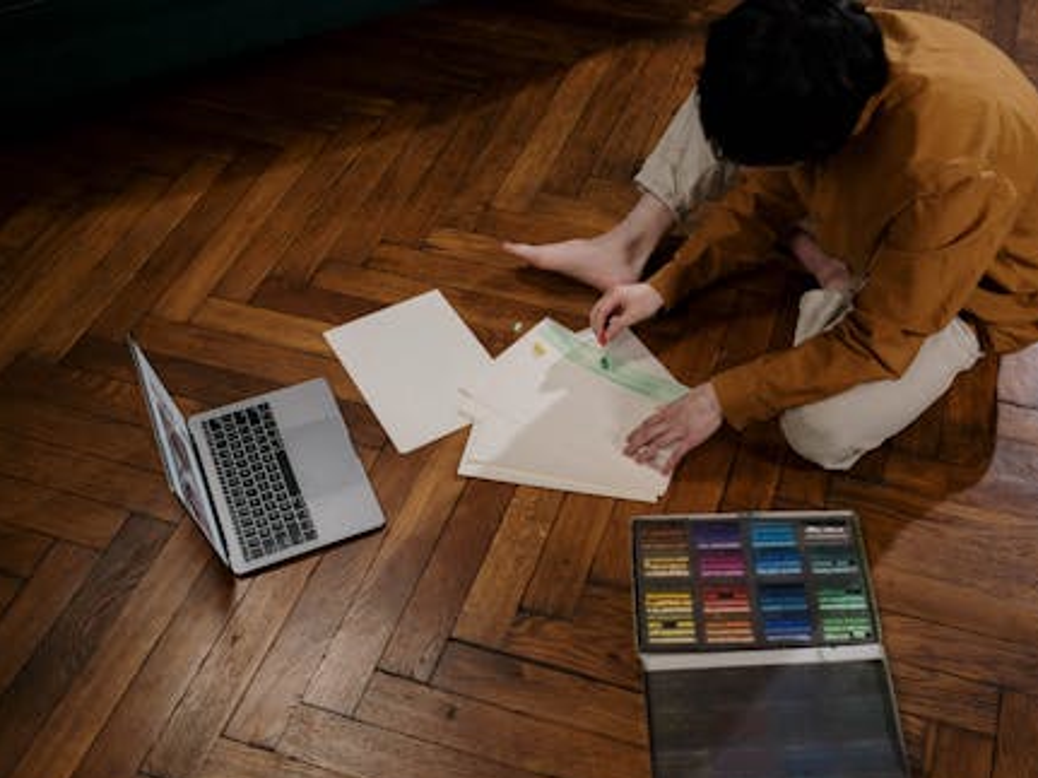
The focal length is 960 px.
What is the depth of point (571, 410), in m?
1.279
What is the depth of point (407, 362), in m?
1.356
